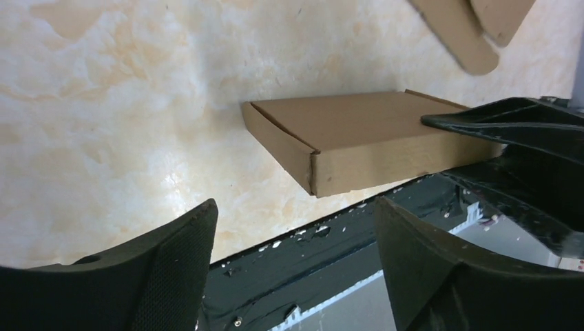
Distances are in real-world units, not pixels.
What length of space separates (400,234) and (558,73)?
64.6 centimetres

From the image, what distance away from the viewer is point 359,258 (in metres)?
0.408

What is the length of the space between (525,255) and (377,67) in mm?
597

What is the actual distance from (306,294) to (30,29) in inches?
14.59

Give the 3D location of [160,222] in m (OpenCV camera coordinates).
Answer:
(-0.129, 0.054, 0.280)

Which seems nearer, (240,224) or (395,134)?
(395,134)

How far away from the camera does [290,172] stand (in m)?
0.213

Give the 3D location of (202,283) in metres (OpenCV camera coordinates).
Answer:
(-0.039, 0.049, 0.122)

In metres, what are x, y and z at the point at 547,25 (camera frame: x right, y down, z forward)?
(0.413, -0.230, 0.486)

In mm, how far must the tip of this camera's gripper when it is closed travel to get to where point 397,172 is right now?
101

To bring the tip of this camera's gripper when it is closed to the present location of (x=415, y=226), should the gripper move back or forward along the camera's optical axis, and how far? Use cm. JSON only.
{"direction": "back", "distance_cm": 4.6}

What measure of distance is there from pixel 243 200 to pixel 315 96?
0.135 meters

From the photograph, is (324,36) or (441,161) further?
(324,36)

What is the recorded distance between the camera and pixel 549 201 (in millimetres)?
204

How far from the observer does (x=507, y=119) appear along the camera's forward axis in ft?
0.733

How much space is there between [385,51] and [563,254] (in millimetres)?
259

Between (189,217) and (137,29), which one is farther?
(137,29)

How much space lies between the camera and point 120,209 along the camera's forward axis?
261 mm

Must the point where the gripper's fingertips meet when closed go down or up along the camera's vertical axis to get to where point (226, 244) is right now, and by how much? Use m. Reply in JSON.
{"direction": "down", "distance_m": 0.065}

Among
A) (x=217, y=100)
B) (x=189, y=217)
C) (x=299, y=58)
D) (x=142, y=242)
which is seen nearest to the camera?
(x=142, y=242)

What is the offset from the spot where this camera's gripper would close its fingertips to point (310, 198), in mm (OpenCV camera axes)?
(16, 20, 204)

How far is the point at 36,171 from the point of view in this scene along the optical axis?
0.744 feet

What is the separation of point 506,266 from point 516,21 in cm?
51.6

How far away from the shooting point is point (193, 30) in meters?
0.252

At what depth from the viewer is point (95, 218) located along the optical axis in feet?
0.831

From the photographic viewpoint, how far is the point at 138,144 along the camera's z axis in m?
0.254

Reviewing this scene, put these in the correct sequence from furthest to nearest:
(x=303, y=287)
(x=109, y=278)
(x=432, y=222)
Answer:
(x=432, y=222) > (x=303, y=287) > (x=109, y=278)
